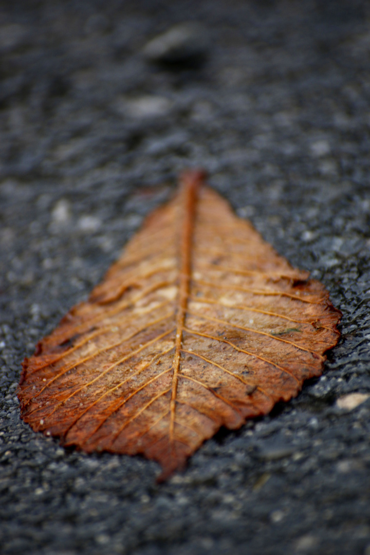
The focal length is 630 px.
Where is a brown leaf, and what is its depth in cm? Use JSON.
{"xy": [180, 338], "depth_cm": 12.5}
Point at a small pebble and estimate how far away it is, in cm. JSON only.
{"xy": [178, 45], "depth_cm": 21.9}
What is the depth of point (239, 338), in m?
0.12
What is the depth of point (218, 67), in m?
0.21
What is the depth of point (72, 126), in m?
0.20
